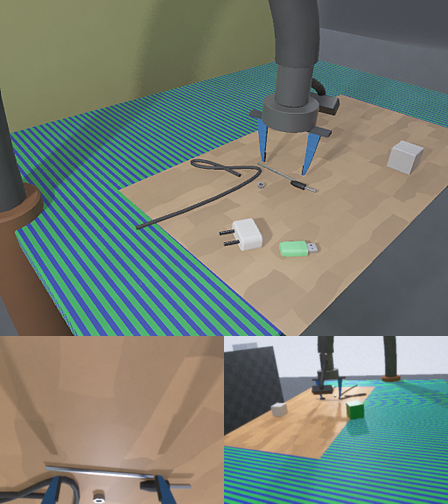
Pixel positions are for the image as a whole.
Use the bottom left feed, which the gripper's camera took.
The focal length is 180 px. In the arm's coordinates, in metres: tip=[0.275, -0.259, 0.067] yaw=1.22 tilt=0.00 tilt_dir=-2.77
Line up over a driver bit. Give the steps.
Driver bit: at (98, 472)
Spot straight below the gripper: (108, 465)
Error right in the image ≈ -0.007 m
Error up in the image ≈ -0.005 m
Image right, in the arm's axes = (cos(yaw), sin(yaw)) = (cos(1.22), sin(1.22)) = (0.344, 0.939)
Image up, in the arm's axes = (-sin(yaw), cos(yaw)) = (-0.939, 0.344)
Move = error right × image right + error up × image up = -0.007 × (0.344, 0.939) + (-0.005) × (-0.939, 0.344) = (0.002, -0.008) m
Target = tip + move = (0.275, -0.259) + (0.002, -0.008) = (0.277, -0.267) m
Length of the move = √(0.002² + (-0.008)²) = 0.008 m
Lined up before the move (within 0.02 m)? 0.008 < 0.02, so yes
